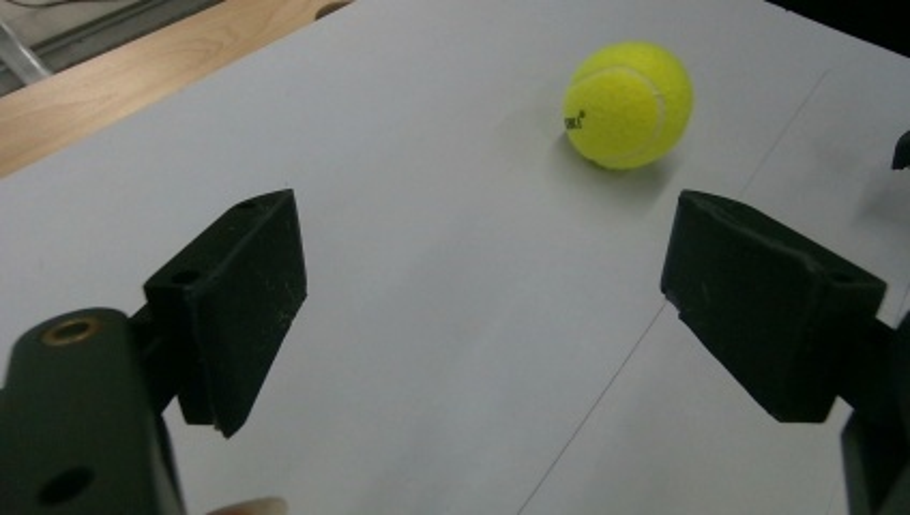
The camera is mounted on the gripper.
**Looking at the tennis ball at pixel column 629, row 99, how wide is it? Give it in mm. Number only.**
64

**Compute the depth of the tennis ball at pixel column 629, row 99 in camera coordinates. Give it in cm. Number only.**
22.6

